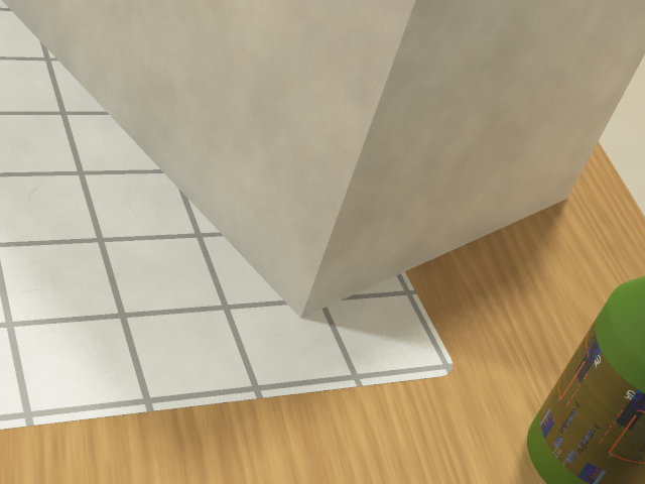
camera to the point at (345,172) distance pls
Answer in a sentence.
It's about 17.0 inches away.
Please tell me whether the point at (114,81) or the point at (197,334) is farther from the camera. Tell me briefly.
Probably the point at (114,81).
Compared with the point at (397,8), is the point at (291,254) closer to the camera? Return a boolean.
False
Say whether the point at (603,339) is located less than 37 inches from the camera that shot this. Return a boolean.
True
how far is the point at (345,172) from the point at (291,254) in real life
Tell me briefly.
Around 2.3 inches.
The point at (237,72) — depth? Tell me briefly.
About 18.3 inches.
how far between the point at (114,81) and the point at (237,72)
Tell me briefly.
~4.0 inches
